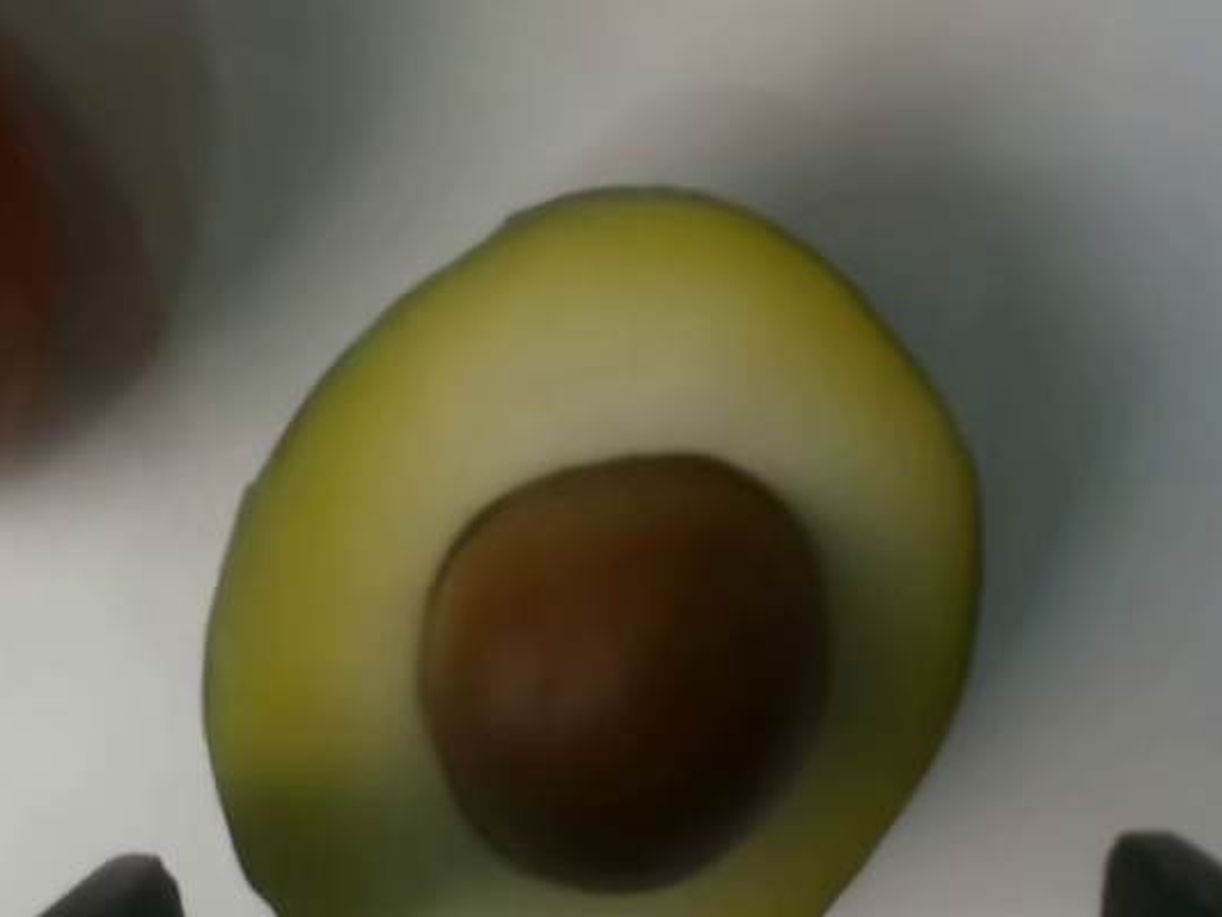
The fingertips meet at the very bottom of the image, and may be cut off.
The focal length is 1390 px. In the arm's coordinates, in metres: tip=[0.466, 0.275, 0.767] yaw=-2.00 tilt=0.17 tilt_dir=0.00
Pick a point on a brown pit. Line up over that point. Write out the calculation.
Brown pit: at (624, 654)
Where the gripper would land: (634, 897)
Offset right in the image ~ 0.000 m
Offset up in the image ~ 0.025 m
Image right, in the arm's axes = (cos(yaw), sin(yaw)) = (cos(-2.00), sin(-2.00)) = (-0.416, -0.909)
Image up, in the arm's axes = (-sin(yaw), cos(yaw)) = (0.909, -0.416)
Move = offset right * image right + offset up * image up = 0.000 * (-0.416, -0.909) + 0.025 * (0.909, -0.416) = (0.023, -0.010) m
New position = tip + move = (0.466, 0.275) + (0.023, -0.010) = (0.489, 0.265) m
Length of the move = sqrt(0.023**2 + (-0.010)**2) = 0.025 m
Already lined up (within 0.02 m)? 0.025 >= 0.02, so no
